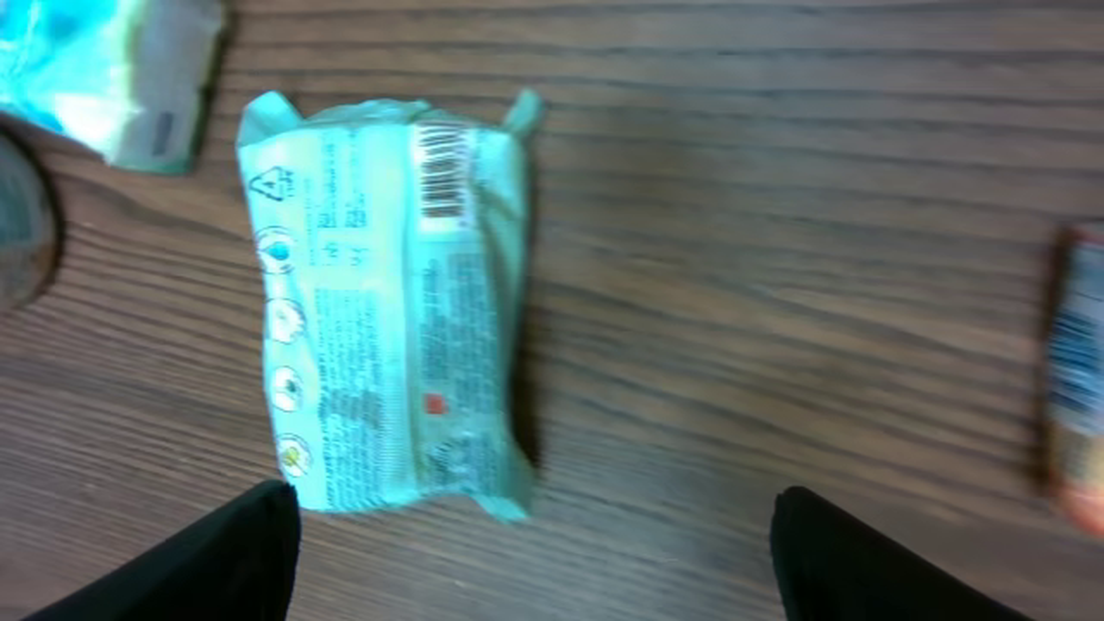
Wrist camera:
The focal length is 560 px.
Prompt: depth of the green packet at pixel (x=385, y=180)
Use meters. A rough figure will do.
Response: 0.14

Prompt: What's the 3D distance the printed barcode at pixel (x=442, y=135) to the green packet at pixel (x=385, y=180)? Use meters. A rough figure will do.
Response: 0.02

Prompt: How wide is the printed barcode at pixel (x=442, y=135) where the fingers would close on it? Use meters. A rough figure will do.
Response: 0.01

